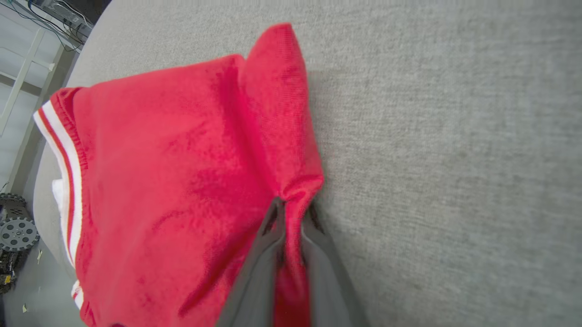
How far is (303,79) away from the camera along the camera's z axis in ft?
0.27

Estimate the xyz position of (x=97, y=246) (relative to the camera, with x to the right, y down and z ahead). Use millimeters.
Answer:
(-114, 50, 128)

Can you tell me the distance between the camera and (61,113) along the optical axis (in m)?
0.15

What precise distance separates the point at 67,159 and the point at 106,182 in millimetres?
65

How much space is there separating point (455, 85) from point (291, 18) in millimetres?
90

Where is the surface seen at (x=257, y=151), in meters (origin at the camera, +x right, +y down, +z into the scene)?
(-0.014, -0.005, 0.094)

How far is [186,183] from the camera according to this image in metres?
0.09

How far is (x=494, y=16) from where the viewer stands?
7.4 cm

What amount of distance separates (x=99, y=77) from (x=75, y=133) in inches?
6.58

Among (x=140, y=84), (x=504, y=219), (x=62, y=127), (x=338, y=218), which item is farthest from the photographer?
(x=62, y=127)

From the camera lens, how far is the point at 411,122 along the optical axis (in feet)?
0.25

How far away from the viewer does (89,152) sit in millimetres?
143

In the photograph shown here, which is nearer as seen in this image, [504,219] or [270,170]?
[504,219]

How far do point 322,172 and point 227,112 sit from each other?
0.05 m

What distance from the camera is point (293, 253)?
2.91 inches

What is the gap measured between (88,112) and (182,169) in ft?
0.33

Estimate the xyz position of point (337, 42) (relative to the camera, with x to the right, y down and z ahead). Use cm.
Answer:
(2.2, -5.5, 10.2)

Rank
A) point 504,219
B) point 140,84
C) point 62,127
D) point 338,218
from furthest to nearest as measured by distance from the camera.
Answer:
1. point 62,127
2. point 140,84
3. point 338,218
4. point 504,219

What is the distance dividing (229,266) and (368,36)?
111mm

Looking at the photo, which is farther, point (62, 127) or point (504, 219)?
point (62, 127)

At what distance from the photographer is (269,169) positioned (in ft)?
0.29

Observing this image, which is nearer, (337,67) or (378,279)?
(378,279)

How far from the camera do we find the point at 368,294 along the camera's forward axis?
0.07m
